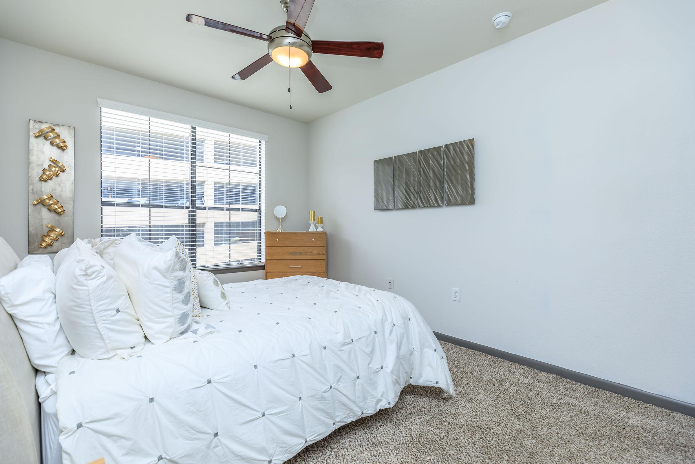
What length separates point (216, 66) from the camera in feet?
9.50

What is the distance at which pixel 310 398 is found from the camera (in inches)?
54.6

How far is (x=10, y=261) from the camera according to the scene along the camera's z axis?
1395 mm

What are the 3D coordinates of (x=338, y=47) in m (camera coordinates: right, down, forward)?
(-0.06, -1.19, 2.01)

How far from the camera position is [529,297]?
2.42 m

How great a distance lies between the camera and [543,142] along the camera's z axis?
2346 millimetres

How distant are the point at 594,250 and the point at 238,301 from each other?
2401mm

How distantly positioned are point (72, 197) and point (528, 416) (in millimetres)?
3817

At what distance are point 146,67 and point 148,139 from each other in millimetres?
675

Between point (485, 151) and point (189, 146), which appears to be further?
point (189, 146)

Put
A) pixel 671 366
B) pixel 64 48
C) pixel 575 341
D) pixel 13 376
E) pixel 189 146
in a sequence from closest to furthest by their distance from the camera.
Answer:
pixel 13 376
pixel 671 366
pixel 575 341
pixel 64 48
pixel 189 146

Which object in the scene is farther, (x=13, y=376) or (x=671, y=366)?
(x=671, y=366)

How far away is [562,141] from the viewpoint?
226 centimetres

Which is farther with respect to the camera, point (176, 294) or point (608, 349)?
point (608, 349)

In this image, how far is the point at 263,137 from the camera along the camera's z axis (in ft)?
13.2

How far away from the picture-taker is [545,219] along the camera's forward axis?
2.34 m

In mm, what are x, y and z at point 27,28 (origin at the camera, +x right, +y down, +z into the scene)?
(-2404, -1525, 2336)

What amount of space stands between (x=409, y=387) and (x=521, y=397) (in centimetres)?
70

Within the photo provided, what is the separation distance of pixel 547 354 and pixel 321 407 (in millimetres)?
1867

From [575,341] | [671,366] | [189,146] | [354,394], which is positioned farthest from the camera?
[189,146]

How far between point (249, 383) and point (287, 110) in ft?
11.5

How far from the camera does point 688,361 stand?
181 cm

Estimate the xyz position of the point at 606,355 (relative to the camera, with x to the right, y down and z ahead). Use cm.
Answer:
(173, 83, 208)
